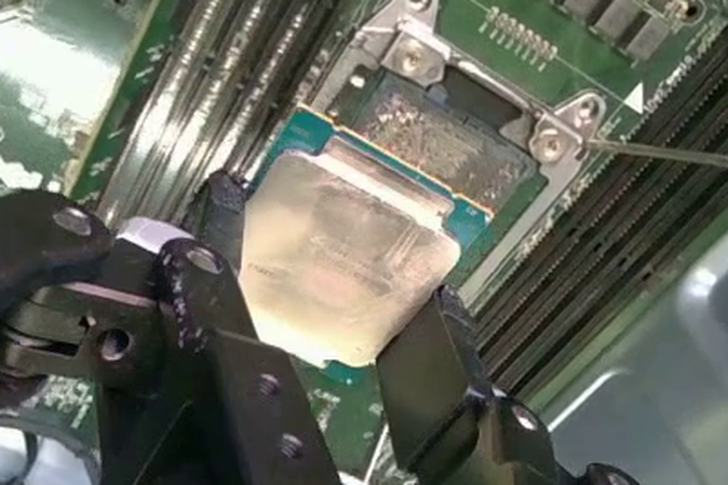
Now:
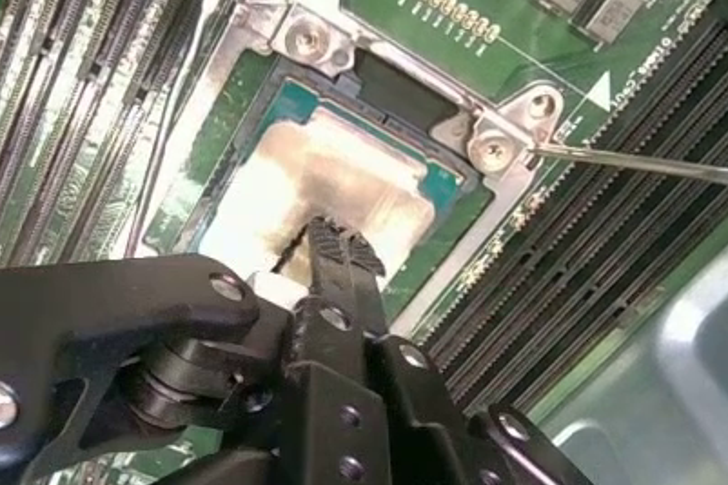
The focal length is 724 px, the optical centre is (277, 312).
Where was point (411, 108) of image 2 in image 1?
[486, 111]
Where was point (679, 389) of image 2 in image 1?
[696, 338]
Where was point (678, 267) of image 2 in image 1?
[695, 240]
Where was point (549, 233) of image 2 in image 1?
[591, 212]
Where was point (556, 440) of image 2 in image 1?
[593, 386]
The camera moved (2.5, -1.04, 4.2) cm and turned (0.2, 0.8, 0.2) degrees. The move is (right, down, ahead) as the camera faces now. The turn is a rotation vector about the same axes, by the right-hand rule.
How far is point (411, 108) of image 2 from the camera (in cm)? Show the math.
Same point in image 1: (486, 111)
Lens distortion: small
Corrected for the turn = (486, 111) rotated by (-0.2, -0.8, -0.2) degrees = (474, 114)
Disparity in x = 474 - 411 = 63 px
Pixels from centre = 474 - 277 = 197 px
Depth = (focal length * move right - pixels from centre * move ahead) / disparity = (724 * 2.5 - 197 * 4.2) / 63 = (1810 - 827.4) / 63 = 982.6 / 63 = 15.6 cm
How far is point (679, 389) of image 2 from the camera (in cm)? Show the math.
Same point in image 1: (696, 338)
Lens distortion: small
Corrected for the turn = (696, 338) rotated by (-0.2, -0.8, -0.2) degrees = (683, 339)
Disparity in y = 339 - 389 = -50 px
Pixels from centre = 339 - 312 = 27 px
Depth = (focal length * move down - pixels from centre * move ahead) / disparity = (724 * (-1.04) - 27 * 4.2) / (-50) = (-752.96 - 113.4) / (-50) = -866.36 / (-50) = 17.3 cm
